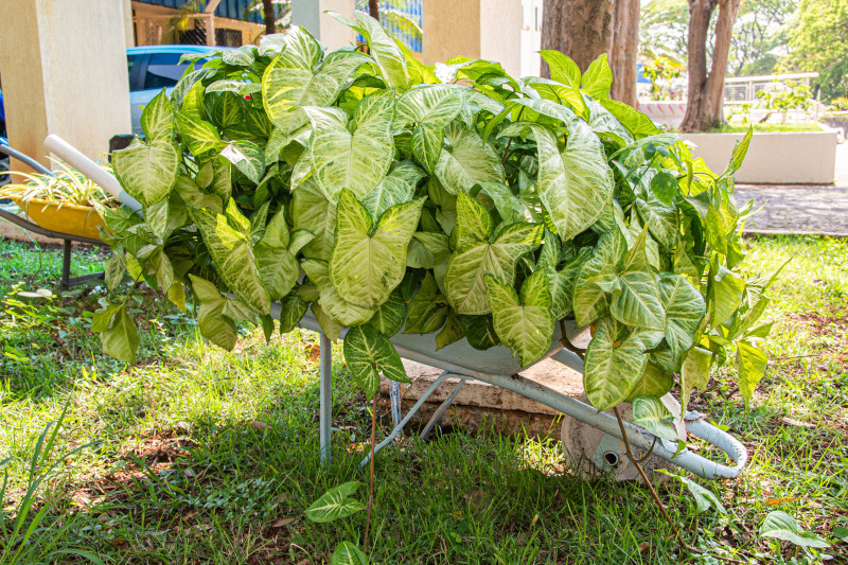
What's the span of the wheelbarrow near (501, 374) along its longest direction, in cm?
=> Approximately 138.7 cm.
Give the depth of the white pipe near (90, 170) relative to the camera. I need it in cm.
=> 195.0 cm.
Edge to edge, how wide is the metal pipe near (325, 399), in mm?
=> I'd put it at 25 mm.
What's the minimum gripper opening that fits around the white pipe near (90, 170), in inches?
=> About 1.3 in across.
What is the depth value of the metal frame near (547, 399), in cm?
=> 171.7 cm, roughly.
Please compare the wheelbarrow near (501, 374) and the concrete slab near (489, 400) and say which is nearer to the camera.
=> I'd say the wheelbarrow.
